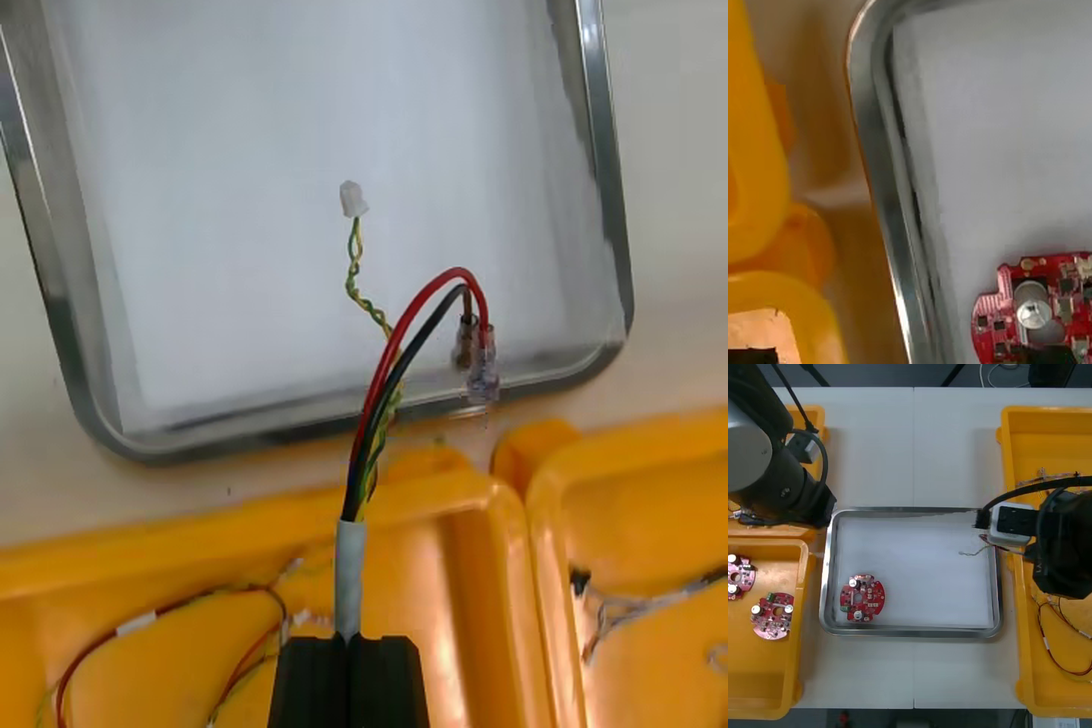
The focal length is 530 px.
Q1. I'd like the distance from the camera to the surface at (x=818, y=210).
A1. 24 centimeters or so.

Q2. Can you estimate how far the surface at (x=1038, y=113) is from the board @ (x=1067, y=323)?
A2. That's roughly 11 centimeters.

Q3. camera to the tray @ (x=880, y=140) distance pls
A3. It's roughly 20 centimeters from the lens.

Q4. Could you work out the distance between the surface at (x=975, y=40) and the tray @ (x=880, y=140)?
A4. Roughly 6 centimeters in a straight line.

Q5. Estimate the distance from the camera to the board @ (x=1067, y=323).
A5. The camera is 27 centimeters from the board @ (x=1067, y=323).

